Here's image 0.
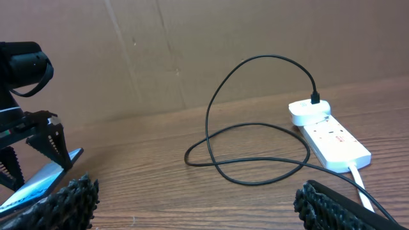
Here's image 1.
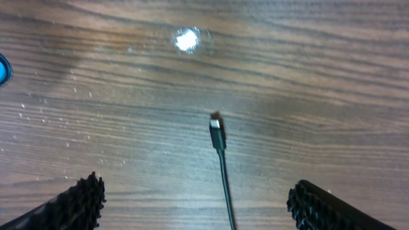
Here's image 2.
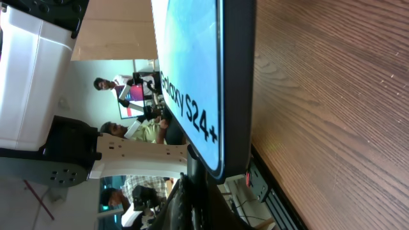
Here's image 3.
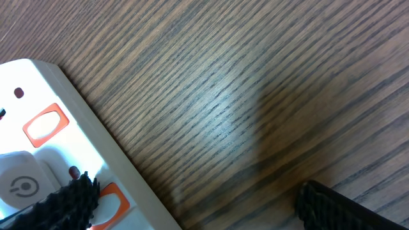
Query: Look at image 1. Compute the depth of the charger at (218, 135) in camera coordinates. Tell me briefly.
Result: About 169 millimeters.
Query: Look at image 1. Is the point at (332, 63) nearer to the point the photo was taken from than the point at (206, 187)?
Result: yes
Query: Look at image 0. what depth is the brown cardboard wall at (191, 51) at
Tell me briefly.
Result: Around 584 millimeters.
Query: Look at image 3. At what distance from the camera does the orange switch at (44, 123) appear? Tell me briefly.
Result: Maybe 109 millimeters.
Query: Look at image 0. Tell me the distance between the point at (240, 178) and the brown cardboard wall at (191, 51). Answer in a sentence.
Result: It's about 383 millimeters.
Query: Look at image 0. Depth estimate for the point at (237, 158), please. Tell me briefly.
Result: 390 millimeters, roughly.
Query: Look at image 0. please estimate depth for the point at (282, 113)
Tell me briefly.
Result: Maybe 492 millimeters.
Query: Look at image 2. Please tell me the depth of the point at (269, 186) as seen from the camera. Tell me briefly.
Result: Approximately 434 millimeters.
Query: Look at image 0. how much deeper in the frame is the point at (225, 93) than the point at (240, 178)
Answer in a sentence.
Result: The point at (225, 93) is 278 millimeters farther back.
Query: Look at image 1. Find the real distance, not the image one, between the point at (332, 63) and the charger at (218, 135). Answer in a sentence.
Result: It comes to 99 millimeters.
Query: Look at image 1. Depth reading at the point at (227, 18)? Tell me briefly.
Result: Looks like 139 millimeters.
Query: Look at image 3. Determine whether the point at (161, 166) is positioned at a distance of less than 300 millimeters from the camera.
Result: yes
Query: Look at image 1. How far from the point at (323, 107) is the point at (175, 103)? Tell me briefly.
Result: About 117 millimeters, straight-line.
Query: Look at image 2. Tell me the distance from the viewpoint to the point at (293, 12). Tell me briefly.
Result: Estimated at 344 millimeters.
